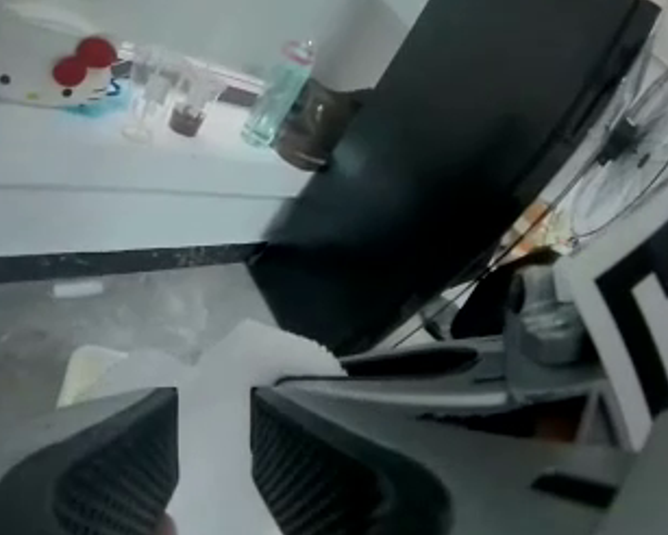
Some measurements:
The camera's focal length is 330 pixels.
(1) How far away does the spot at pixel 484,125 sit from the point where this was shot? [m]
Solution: About 0.584 m.
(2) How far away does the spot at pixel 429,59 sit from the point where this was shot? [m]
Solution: About 0.622 m.
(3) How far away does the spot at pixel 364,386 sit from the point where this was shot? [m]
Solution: About 0.136 m.
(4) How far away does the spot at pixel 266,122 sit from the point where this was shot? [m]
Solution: About 0.696 m.
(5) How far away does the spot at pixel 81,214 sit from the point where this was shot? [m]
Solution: About 0.481 m.
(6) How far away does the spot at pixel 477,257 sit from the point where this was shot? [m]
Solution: About 0.630 m.
